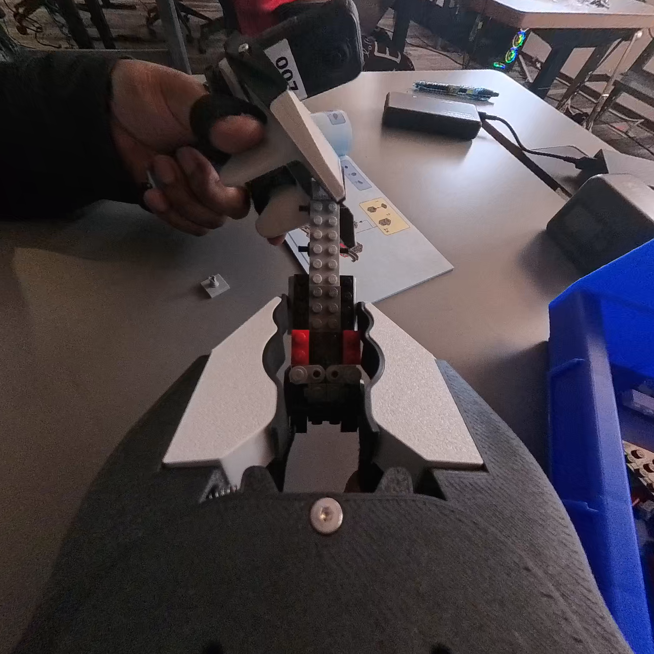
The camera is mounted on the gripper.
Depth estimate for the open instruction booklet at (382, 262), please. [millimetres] The camera is 247 millimetres from the open instruction booklet at (382, 262).
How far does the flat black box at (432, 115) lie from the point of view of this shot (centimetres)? 36.2 centimetres.
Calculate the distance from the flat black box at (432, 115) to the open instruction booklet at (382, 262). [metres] 0.264 metres or so.
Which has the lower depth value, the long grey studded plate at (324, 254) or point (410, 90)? Pretty sure it's the long grey studded plate at (324, 254).
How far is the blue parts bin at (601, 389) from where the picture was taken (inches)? Around 5.6 inches.
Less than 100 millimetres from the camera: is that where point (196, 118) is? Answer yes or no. no
